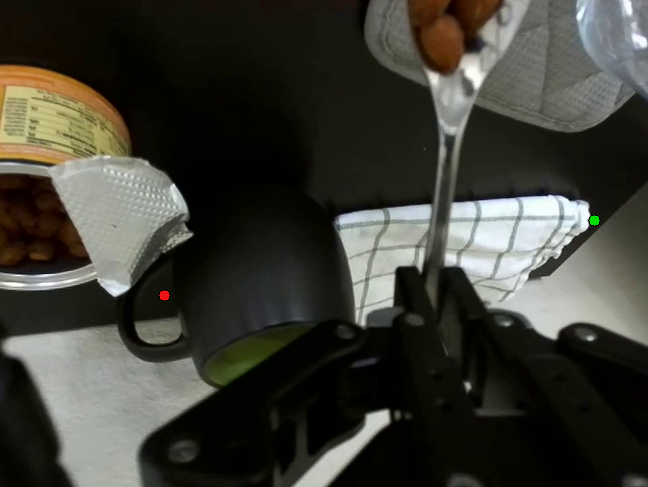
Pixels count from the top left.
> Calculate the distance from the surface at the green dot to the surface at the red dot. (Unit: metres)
Best guess: 0.392 meters.
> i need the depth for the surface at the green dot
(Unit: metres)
I'd estimate 0.464 meters.
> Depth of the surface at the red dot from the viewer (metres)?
0.389 meters from the camera.
